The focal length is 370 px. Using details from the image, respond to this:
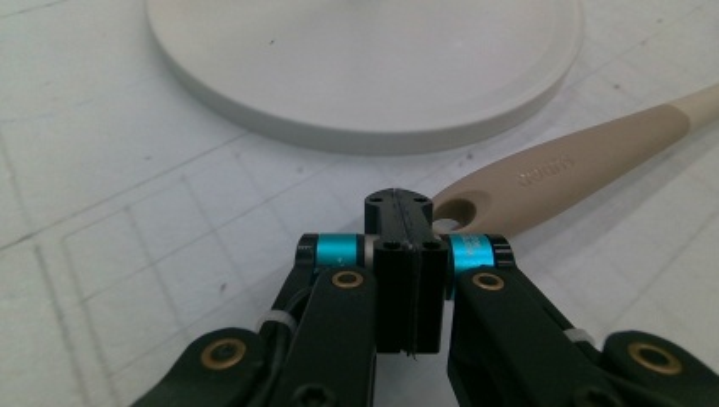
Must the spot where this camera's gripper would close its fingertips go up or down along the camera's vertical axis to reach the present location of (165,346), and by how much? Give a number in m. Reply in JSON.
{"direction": "down", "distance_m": 0.032}

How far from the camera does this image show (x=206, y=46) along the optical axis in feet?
0.49

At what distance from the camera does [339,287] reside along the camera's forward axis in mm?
67

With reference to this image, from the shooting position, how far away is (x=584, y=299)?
0.11 meters

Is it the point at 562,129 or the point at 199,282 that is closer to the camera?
the point at 199,282

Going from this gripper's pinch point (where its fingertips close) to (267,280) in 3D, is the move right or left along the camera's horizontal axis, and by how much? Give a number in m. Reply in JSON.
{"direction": "left", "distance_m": 0.038}

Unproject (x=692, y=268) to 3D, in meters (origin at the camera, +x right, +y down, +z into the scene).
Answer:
(0.111, 0.022, 0.121)

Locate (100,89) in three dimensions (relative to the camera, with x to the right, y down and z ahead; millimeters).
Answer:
(-107, -47, 151)

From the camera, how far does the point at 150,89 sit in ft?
0.50

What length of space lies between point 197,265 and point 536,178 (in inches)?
4.34

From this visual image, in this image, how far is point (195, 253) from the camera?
0.12 meters

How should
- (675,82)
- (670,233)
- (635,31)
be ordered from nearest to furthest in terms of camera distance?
1. (670,233)
2. (675,82)
3. (635,31)

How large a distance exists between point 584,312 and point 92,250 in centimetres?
15.3

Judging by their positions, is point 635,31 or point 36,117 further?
point 635,31

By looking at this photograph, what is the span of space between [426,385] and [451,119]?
0.296 feet

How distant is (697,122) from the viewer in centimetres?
14.8

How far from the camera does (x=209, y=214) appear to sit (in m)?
0.12

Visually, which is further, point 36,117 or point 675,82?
point 675,82

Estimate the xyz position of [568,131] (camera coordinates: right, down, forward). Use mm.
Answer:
(87, -30, 152)

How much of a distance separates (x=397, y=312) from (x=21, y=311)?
0.11m

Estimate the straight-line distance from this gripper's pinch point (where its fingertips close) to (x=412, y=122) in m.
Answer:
0.04

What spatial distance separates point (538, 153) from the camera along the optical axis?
0.12 metres

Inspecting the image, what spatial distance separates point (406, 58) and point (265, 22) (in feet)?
0.21

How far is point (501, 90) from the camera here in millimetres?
146

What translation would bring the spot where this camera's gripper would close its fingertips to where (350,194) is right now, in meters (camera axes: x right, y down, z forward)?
(-0.013, -0.011, 0.016)

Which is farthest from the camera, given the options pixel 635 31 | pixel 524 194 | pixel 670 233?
pixel 635 31

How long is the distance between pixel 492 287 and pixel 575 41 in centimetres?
15.1
